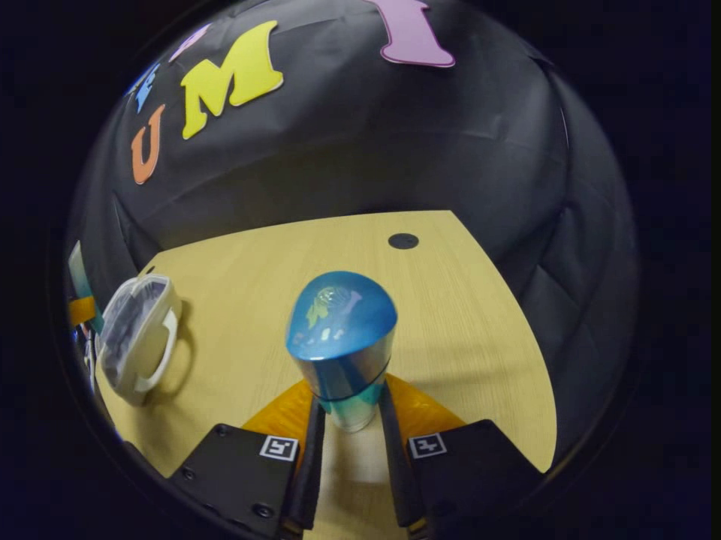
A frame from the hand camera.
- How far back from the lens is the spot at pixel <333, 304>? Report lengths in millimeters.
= 78
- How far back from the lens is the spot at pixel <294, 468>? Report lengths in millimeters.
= 54
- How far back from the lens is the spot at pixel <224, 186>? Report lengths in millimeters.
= 585
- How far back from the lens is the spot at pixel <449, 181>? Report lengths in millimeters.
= 569
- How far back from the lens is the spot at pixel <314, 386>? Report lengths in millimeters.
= 86
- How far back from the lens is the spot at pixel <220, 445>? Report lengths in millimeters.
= 57
